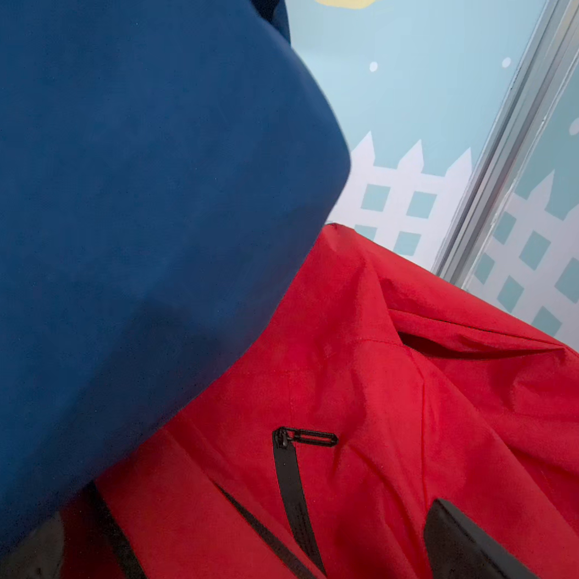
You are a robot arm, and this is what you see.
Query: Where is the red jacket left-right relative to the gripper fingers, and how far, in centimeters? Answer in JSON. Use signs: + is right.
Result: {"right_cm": 13.4}
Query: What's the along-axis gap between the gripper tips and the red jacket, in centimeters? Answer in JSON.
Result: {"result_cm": 11.6}
